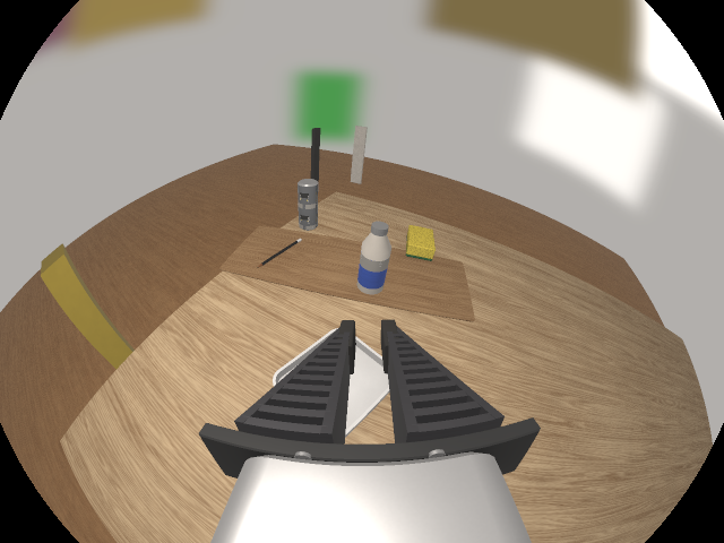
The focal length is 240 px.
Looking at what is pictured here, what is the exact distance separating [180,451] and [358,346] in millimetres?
331

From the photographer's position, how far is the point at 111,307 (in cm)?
124.0

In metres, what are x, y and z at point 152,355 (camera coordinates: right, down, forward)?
(-0.375, 0.151, 0.303)

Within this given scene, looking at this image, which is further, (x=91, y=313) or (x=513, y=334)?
(x=91, y=313)

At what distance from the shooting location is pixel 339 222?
0.70 metres

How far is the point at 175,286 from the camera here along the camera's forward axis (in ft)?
5.05

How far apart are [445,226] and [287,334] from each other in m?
0.59

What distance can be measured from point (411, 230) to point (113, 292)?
2.46 meters

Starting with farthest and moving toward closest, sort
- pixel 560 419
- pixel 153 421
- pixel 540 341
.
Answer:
1. pixel 540 341
2. pixel 560 419
3. pixel 153 421

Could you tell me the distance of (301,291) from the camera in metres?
0.47

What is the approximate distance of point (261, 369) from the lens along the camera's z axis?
0.34m

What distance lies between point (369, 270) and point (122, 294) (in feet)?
7.41

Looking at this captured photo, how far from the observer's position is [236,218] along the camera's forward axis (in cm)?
237.9

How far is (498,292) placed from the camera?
53.1cm

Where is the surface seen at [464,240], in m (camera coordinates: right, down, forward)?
(0.315, -0.096, 0.702)

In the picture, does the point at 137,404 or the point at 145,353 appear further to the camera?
the point at 145,353

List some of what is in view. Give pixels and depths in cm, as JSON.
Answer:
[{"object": "sponge", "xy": [420, 243], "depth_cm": 58.3}, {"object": "can", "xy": [308, 204], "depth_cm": 59.4}, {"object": "pencil", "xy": [279, 252], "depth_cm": 55.0}, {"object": "bottle", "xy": [375, 259], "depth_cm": 42.8}]

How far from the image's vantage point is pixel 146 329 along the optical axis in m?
1.20
